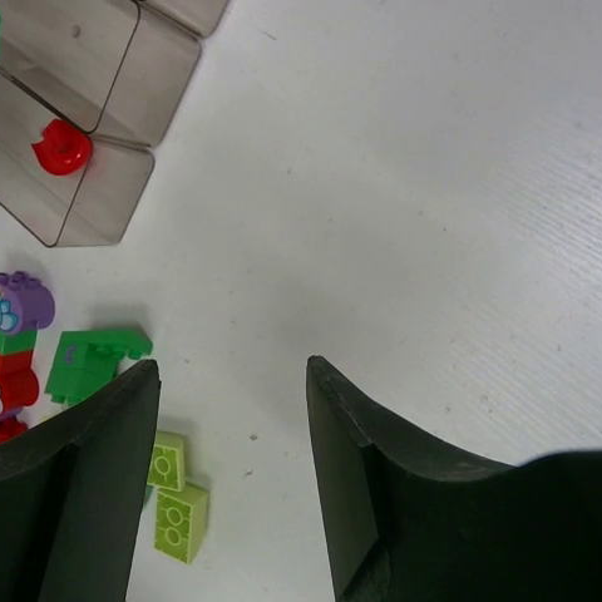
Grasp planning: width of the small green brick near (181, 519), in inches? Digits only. 1.4
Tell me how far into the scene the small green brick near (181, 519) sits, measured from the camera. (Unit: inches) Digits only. 13.5
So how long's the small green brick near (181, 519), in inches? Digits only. 2.0
